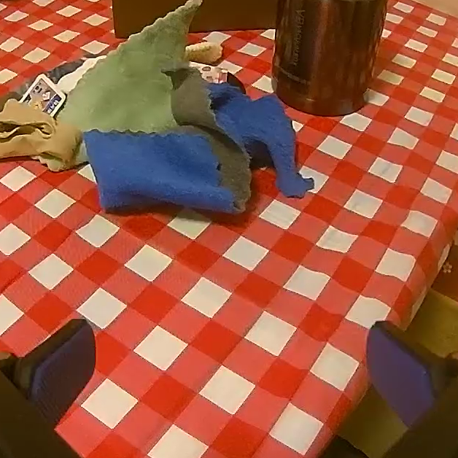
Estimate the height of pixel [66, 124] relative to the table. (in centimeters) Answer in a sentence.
It's 2.5 centimeters up.
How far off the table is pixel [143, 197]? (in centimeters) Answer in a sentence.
It's 1.7 centimeters up.
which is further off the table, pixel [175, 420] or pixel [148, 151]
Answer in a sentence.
Pixel [148, 151] is higher.
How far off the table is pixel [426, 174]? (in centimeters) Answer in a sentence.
Its height is 0.0 centimeters.
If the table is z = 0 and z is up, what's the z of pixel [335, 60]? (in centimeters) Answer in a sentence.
It's 6.2 centimeters up.
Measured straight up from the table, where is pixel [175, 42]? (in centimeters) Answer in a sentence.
Its height is 6.1 centimeters.
